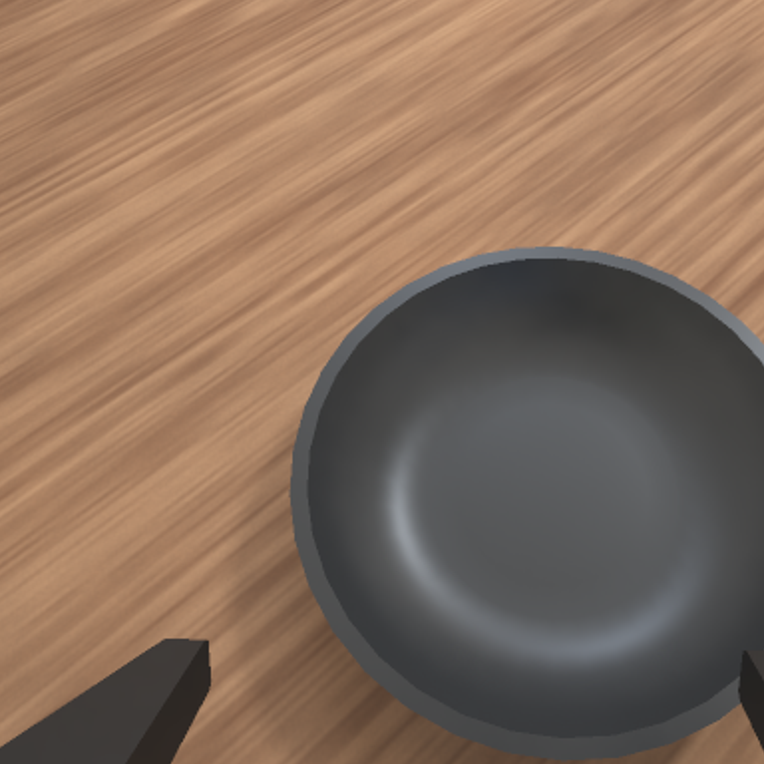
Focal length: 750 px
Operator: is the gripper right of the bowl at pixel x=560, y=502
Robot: No
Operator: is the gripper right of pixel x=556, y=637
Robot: No
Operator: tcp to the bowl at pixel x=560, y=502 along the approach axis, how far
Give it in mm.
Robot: 54
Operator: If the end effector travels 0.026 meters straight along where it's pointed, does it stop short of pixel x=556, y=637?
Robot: Yes
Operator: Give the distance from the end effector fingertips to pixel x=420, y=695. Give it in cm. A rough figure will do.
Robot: 3
